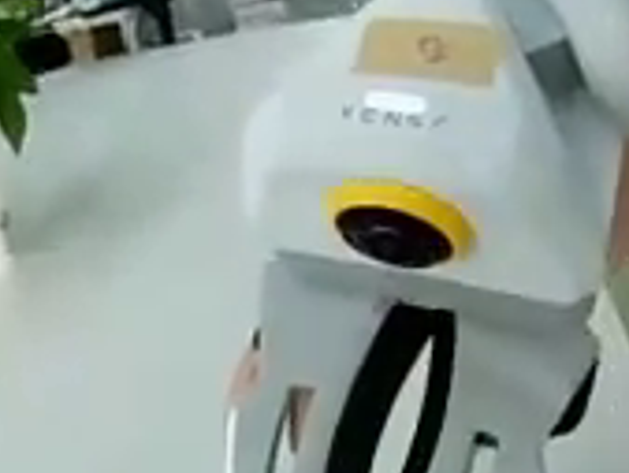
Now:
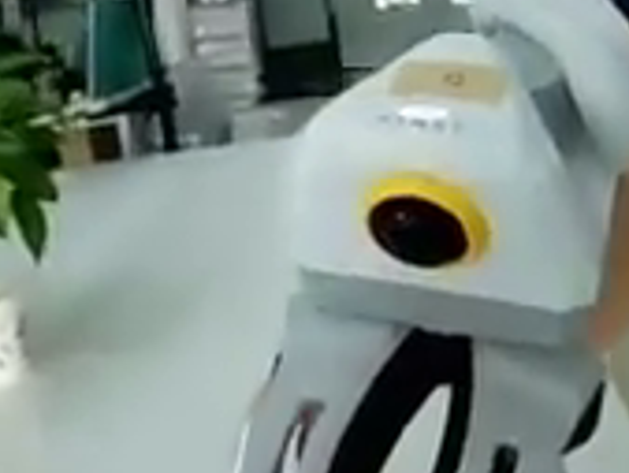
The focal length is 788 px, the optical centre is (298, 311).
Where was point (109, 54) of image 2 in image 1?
out of view
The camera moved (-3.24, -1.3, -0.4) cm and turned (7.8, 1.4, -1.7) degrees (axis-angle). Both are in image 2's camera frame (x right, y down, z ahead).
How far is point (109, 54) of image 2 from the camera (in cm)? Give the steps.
Same point in image 1: out of view, so can't triangulate
Depth ≈ 174.3 cm
